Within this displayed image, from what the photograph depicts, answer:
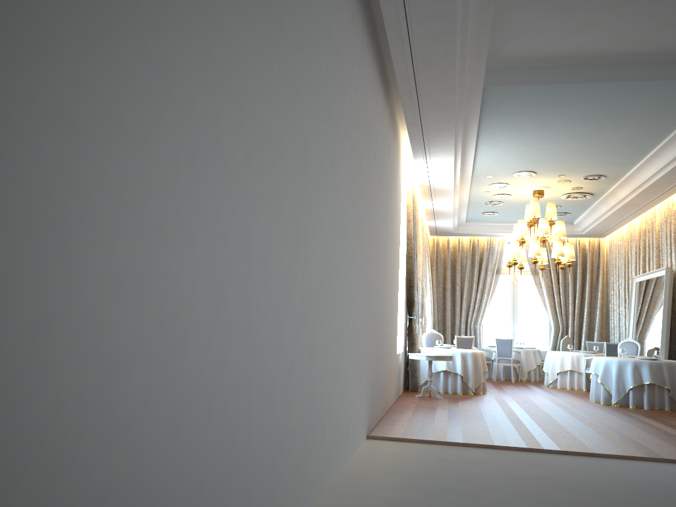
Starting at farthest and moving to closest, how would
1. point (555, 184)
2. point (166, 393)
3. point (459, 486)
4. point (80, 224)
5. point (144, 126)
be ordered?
point (555, 184)
point (459, 486)
point (166, 393)
point (144, 126)
point (80, 224)

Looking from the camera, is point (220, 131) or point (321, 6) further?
point (321, 6)

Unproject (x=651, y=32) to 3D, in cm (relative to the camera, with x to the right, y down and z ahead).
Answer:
(347, -245, 649)

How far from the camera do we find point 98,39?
1484mm

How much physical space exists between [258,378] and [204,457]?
2.06ft

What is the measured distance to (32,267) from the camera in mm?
1266

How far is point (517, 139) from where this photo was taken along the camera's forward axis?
9.50m

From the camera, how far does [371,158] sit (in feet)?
21.1

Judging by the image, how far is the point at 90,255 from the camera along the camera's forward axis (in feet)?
4.82

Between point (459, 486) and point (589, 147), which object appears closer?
point (459, 486)

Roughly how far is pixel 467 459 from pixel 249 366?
368 cm

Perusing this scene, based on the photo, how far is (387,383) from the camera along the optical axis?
845 cm

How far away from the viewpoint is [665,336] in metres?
11.3

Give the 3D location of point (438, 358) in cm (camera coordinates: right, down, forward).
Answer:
(175, 183, 1025)

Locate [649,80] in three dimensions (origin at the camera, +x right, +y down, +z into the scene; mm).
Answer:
(3814, -2119, 7158)

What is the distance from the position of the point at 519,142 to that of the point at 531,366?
7.70 metres

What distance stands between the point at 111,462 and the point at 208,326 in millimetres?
696

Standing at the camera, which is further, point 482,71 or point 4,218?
point 482,71

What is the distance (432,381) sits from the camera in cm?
1134

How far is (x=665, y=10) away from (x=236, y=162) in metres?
5.67

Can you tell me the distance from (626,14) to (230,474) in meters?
6.16

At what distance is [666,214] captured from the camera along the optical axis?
1227 cm

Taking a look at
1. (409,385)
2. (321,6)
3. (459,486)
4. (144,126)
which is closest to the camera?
(144,126)
